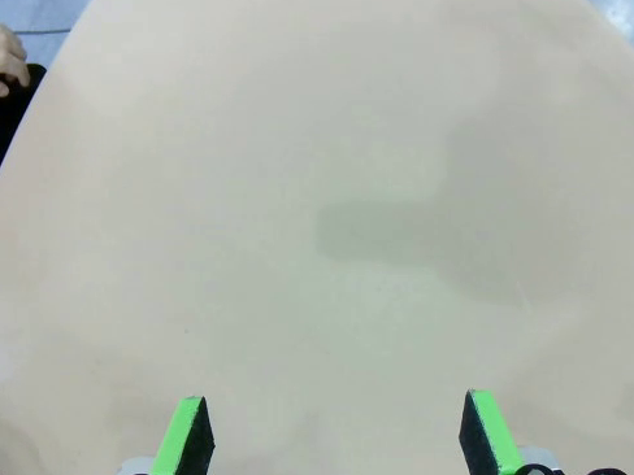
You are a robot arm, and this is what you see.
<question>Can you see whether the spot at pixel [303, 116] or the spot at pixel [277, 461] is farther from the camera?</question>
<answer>The spot at pixel [277, 461].</answer>
